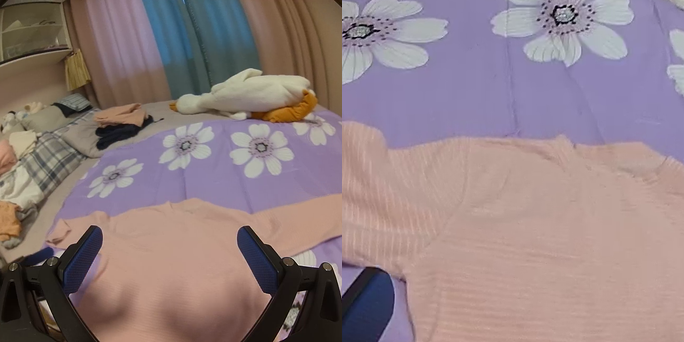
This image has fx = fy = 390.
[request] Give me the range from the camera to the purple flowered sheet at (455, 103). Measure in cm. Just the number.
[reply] 41.8
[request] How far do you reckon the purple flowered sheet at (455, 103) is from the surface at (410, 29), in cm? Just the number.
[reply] 18.1
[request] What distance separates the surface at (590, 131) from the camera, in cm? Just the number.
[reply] 42.3
